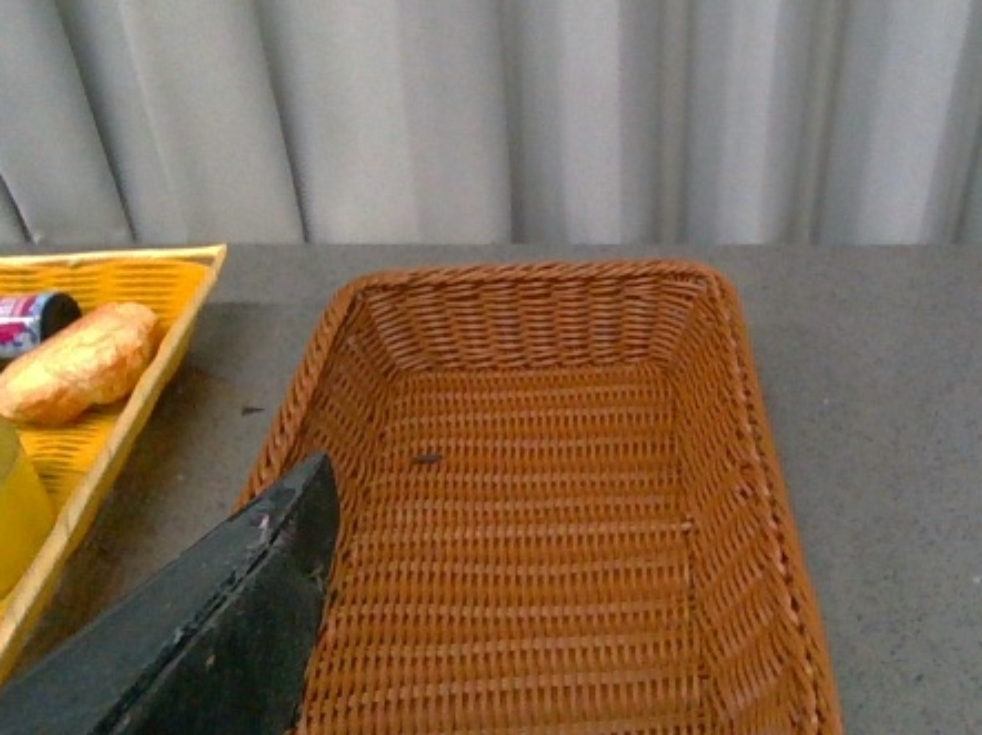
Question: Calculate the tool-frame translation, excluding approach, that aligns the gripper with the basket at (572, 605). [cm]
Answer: The gripper should go 2.8 cm left and 26.0 cm down.

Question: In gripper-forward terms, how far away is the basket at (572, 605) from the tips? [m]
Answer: Approximately 0.197 m.

